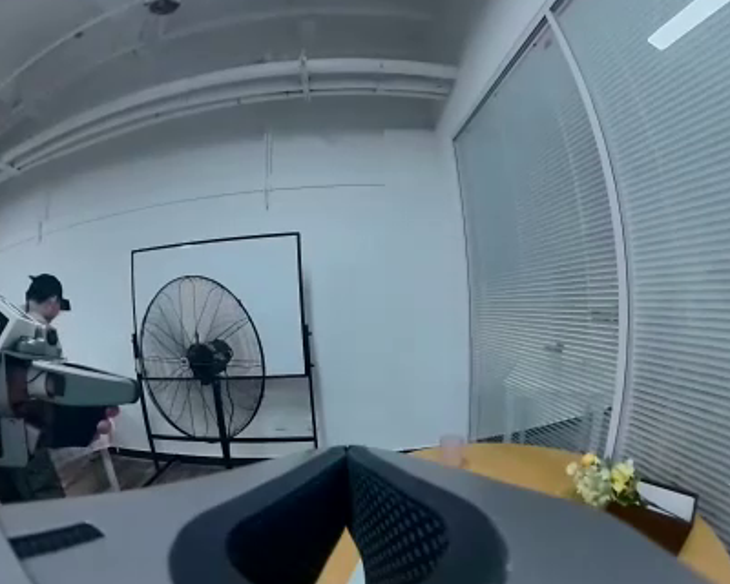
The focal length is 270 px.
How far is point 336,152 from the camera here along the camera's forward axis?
2086mm

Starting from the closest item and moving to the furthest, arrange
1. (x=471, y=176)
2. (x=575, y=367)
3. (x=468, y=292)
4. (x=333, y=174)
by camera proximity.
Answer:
(x=575, y=367), (x=471, y=176), (x=468, y=292), (x=333, y=174)

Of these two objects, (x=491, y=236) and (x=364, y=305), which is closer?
(x=491, y=236)

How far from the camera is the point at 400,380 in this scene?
6.665 feet

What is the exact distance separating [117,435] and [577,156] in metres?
3.70

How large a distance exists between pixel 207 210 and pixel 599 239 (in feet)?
7.99

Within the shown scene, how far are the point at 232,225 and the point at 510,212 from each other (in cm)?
190.0

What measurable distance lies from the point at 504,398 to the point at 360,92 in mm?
2212

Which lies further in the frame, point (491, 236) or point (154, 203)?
point (154, 203)

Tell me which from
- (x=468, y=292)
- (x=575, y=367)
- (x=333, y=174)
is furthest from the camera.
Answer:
(x=333, y=174)

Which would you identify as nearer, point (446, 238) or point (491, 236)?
point (491, 236)

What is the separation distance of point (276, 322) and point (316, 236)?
727mm

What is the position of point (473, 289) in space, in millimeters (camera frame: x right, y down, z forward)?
(720, -24, 1771)

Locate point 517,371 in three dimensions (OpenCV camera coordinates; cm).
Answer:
(79.0, 39.8, 128.9)

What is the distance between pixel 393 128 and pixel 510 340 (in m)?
1.85

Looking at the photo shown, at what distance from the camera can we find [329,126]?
82.42 inches

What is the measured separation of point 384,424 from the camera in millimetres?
2014

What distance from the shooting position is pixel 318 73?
163.1cm

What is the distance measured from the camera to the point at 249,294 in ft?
5.59

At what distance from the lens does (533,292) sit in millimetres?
1174

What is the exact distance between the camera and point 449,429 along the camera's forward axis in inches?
79.19

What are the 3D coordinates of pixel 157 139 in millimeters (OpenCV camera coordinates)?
(-1845, -1420, 1983)

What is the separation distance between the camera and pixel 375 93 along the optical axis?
1803 mm
